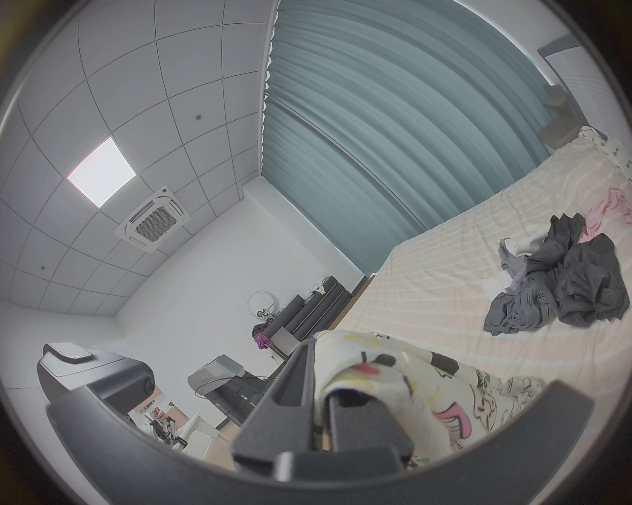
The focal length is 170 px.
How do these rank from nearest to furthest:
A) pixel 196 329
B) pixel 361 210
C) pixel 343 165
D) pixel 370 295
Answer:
pixel 370 295 → pixel 343 165 → pixel 361 210 → pixel 196 329

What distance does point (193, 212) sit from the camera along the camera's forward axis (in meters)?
2.43

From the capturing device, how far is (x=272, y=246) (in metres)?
3.18

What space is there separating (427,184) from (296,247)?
93.95 inches

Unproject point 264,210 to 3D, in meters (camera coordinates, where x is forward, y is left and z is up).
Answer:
(3.118, 0.979, 0.792)

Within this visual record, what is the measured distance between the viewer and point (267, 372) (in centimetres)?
253.3

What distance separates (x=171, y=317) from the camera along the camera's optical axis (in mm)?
2379

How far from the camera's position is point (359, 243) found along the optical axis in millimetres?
2594

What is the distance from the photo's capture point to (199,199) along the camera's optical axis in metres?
2.36

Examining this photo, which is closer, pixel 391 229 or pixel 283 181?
pixel 391 229

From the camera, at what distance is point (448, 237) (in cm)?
95.3

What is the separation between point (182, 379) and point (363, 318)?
11.238 ft

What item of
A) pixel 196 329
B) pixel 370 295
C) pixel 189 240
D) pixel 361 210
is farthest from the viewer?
pixel 189 240

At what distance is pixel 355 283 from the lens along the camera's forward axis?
10.003ft

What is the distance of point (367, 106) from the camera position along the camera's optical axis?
1.15 m

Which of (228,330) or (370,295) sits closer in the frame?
(370,295)

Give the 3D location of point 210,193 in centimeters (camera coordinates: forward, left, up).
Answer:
(247.9, 176.1, 98.0)

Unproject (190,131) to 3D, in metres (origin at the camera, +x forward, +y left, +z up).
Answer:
(1.391, 1.422, 1.368)

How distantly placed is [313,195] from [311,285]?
158.5 cm

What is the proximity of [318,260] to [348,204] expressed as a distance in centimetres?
119.5

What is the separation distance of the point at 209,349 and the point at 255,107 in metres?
3.87

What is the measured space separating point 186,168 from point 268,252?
1.95 m

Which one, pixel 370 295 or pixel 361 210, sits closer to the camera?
pixel 370 295
